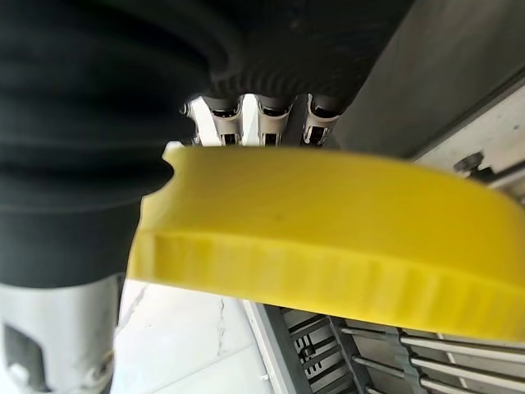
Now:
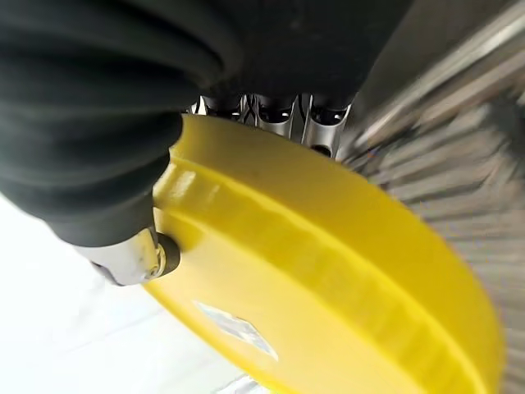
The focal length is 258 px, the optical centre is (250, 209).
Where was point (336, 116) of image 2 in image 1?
on the gripper
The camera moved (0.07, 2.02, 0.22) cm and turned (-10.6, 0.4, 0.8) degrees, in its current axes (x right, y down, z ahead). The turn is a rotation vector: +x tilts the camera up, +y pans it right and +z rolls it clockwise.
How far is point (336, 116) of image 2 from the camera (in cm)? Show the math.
In image 1: it moves with the camera, so can't triangulate
Estimated depth ~ 10.5 cm
